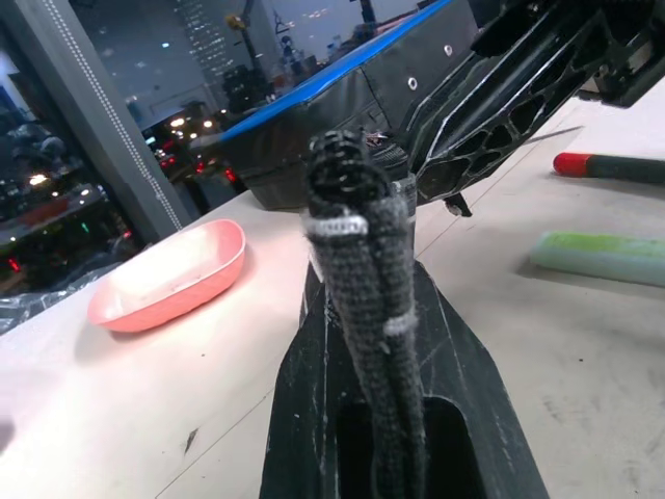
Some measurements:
Query: From the camera, how far is the red marker at (612, 167), in centimeters?
Result: 29.4 centimeters
Query: Has point (64, 375) got more than 14 centimeters of space between it and the camera? (Y/N)
Result: Y
Query: In this picture, how far from the camera is point (297, 97), in centimeters?
Result: 41.1 centimeters
Query: Let me know the depth of point (20, 24). Use centimeters.
Result: 67.2 centimeters
Query: Say how much deeper point (382, 47) sits than point (207, 303). Use centimeters.
Result: 6.4 centimeters
Query: Next, the distance between point (382, 47) and the red marker at (612, 167). Use centimeters.
Result: 26.4 centimeters
Query: In terms of distance from the camera, by what margin does point (561, 211) exceed point (587, 399), in centimeters?
Result: 12.7 centimeters
Query: Report the point-to-point distance between point (587, 399) and point (297, 97). Use centimeters.
Result: 35.6 centimeters
